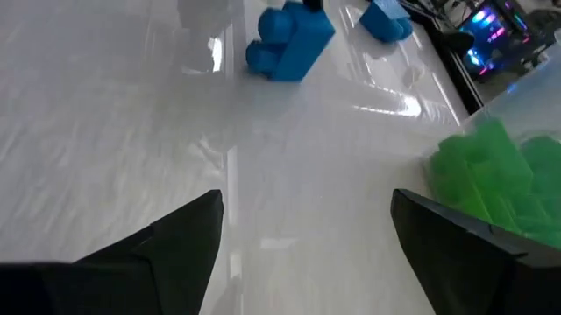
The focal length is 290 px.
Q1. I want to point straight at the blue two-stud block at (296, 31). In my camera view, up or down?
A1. For pointing at the blue two-stud block at (296, 31), the required shift in the wrist image is up.

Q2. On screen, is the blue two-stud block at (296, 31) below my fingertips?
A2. No.

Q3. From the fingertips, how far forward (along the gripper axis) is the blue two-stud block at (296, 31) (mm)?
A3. The approach depth from the fingertips to the blue two-stud block at (296, 31) is about 154 millimeters.

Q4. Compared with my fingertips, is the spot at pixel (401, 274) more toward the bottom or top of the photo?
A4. The spot at pixel (401, 274) is nearer the bottom of the photo than the fingertips.

